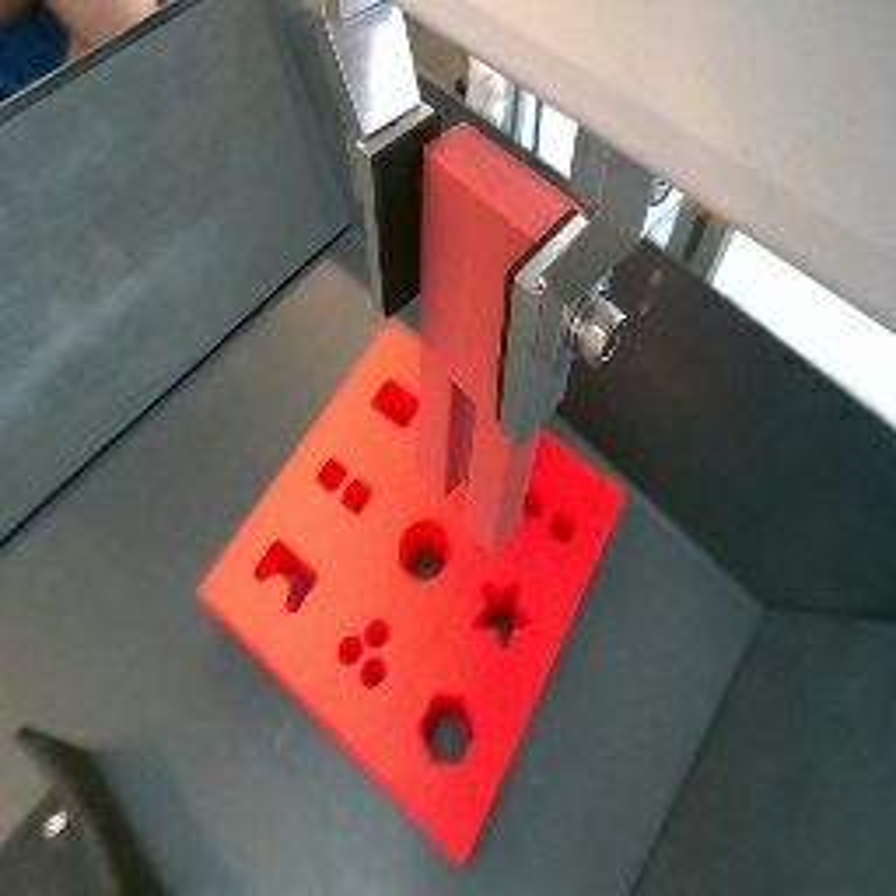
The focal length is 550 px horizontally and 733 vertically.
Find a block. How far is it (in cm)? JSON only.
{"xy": [365, 589], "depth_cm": 39.3}
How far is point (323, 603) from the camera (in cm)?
38.9
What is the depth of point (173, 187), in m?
0.513
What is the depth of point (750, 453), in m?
0.394
